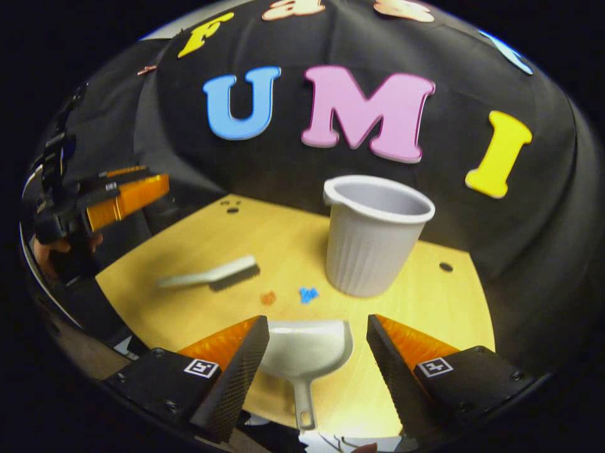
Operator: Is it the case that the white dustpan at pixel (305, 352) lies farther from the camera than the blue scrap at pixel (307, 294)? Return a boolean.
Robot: False
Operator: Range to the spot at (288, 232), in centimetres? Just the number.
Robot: 66.3
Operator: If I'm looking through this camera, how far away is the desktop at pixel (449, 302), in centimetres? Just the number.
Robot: 38.3
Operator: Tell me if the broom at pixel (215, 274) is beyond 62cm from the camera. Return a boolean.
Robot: False
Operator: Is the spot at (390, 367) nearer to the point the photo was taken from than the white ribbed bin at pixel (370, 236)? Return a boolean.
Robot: True
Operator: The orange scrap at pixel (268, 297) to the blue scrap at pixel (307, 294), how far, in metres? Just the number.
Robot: 0.090
